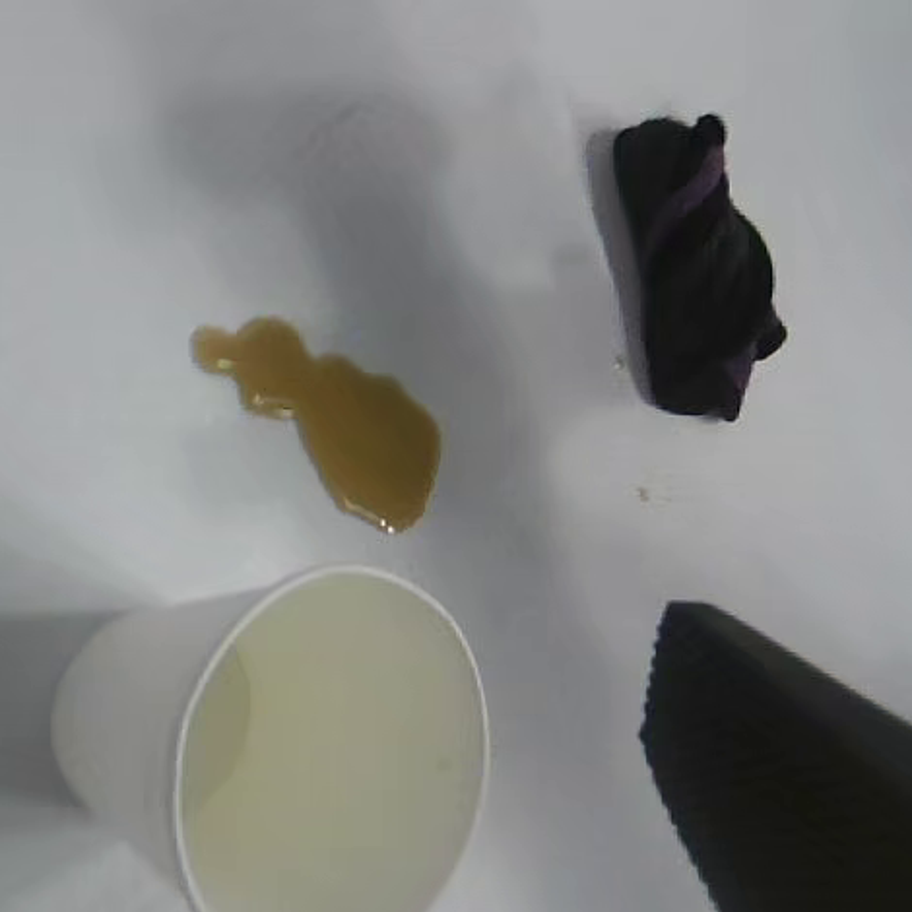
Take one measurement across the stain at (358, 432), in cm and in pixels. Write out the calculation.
Actual span ≈ 7.4 cm
Edge pixels: (249, 322), (426, 502)
Span in pixels = √((426 − 249)² + (502 − 322)²) = 252 px
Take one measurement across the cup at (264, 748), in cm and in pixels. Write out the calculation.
Actual span ≈ 9.0 cm
Edge pixels: (55, 748), (488, 748)
Span in pixels = 488 − 55 = 433 px
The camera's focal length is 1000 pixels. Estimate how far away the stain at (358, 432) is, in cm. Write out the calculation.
Depth = focal length × actual span ÷ span in pixels = 1000 × 7.4 ÷ 252 = 29.4 cm
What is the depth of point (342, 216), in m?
0.289
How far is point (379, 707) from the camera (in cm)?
21.5
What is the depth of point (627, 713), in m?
0.333
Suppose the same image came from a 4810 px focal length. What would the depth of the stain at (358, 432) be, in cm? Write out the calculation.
Depth = focal length × actual span ÷ span in pixels = 4810 × 7.4 ÷ 252 = 141.2 cm
